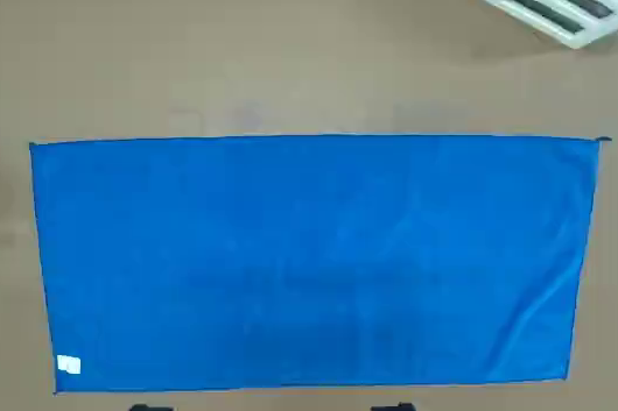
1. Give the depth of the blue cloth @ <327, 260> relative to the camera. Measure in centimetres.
That's 60.6 cm.
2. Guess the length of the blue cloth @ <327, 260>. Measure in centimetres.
around 73.6 cm
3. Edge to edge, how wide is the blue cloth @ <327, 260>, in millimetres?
Best guess: 340 mm.
